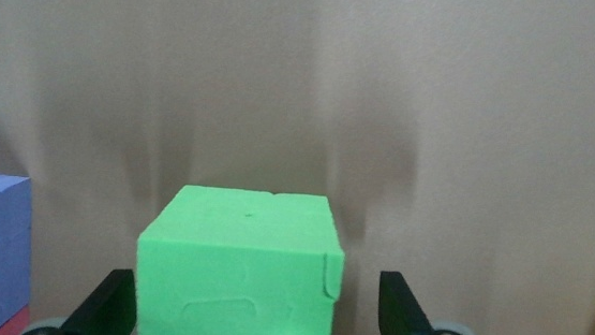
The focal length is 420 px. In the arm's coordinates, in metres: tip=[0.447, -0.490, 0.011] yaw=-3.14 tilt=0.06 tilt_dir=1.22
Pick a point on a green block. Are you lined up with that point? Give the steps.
Green block: pixel (236, 294)
Where the gripper would land: (257, 295)
Gap right in the image ≈ -0.002 m
Gap up in the image ≈ 0.023 m
Image right, in the arm's axes = (cos(yaw), sin(yaw)) = (cos(-3.14), sin(-3.14)) = (-1.000, -0.002)
Image up, in the arm's axes = (-sin(yaw), cos(yaw)) = (0.002, -1.000)
Move = gap right × image right + gap up × image up = -0.002 × (-1.000, -0.002) + 0.023 × (0.002, -1.000) = (0.002, -0.023) m
Target = tip + move = (0.447, -0.490) + (0.002, -0.023) = (0.449, -0.513) m
Length of the move = √(0.002² + (-0.023)²) = 0.023 m
Lined up (within 0.02 m)? 0.023 ≥ 0.02, so no
